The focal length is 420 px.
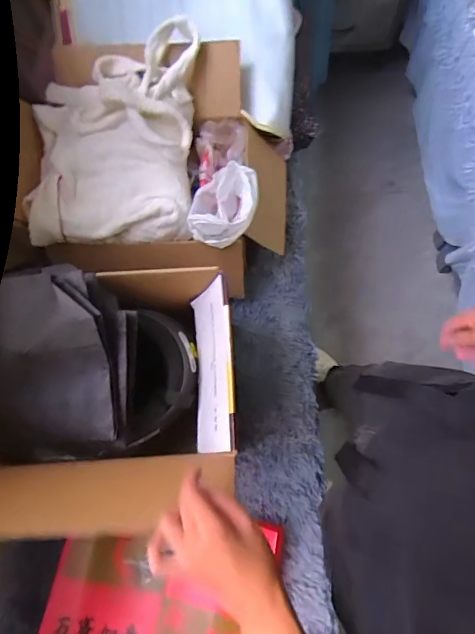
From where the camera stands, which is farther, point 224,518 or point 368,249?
point 368,249

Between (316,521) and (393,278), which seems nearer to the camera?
(316,521)

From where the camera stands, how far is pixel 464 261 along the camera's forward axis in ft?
3.918

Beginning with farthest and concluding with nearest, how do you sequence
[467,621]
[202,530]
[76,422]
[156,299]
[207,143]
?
[207,143], [156,299], [76,422], [202,530], [467,621]

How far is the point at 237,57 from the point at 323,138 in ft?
2.627

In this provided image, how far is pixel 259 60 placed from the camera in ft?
2.811

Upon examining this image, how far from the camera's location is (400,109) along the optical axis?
160.5cm

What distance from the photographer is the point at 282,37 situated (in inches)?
33.57

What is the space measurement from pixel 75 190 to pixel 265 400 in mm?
528

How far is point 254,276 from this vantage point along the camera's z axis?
92.8 centimetres

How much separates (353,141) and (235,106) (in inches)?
33.83

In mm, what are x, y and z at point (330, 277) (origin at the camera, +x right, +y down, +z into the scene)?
(343, -146, 1533)

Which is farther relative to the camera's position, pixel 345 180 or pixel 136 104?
pixel 345 180

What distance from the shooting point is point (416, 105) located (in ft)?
5.166

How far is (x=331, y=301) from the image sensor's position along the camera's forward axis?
152.1 centimetres

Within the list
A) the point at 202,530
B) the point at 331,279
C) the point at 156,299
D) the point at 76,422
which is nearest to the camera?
the point at 202,530

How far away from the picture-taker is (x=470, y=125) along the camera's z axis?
1.229 meters

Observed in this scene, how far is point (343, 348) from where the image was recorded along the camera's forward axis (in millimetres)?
1472

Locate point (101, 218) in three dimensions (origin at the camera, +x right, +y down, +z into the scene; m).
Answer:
(-0.243, -0.175, 0.744)

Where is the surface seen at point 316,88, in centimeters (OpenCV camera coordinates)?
(30.5, -87.6, 160.0)

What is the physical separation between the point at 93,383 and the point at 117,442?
3.62 inches

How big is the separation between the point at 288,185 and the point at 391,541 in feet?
2.802

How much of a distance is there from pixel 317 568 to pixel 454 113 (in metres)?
1.339
